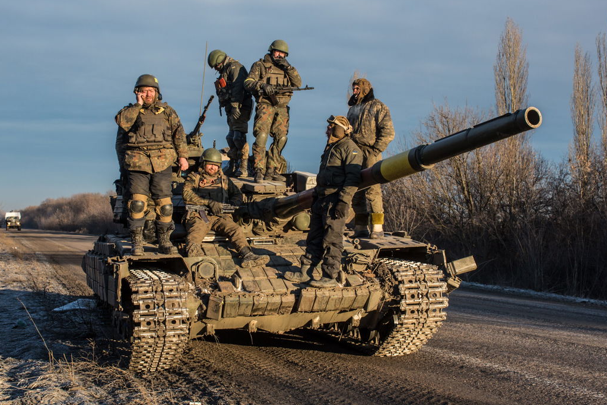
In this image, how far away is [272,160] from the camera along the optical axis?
12.5 meters

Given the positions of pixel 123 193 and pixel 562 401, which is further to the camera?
pixel 123 193

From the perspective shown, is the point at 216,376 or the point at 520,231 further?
the point at 520,231

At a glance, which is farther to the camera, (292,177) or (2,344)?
(292,177)

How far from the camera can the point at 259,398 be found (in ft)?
20.7

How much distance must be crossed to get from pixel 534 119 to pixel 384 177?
1.94 metres

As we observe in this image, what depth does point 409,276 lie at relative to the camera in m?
7.96

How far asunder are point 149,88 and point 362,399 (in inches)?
193

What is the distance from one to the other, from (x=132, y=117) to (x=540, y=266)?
1333cm

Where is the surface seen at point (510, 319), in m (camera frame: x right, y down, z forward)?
(3.57, 2.01, 11.42)

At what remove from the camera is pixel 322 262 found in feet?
25.5

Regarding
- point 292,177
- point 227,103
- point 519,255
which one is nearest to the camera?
point 292,177

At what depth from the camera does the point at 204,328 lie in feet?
24.9

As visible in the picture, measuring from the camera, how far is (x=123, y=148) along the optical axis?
344 inches

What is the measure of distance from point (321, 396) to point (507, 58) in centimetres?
1939

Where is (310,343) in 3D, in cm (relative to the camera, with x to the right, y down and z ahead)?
(9, 197, 917)

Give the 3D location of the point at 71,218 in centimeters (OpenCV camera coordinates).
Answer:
(-2630, 185, 7351)

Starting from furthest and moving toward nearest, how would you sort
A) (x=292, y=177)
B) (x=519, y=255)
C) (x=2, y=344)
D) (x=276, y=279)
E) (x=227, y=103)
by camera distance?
(x=519, y=255) > (x=227, y=103) > (x=292, y=177) > (x=2, y=344) > (x=276, y=279)

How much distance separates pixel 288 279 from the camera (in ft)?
25.3

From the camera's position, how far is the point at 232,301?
23.6 ft

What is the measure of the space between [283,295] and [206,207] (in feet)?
7.23

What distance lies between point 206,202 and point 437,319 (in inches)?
136

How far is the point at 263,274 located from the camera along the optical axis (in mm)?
7823
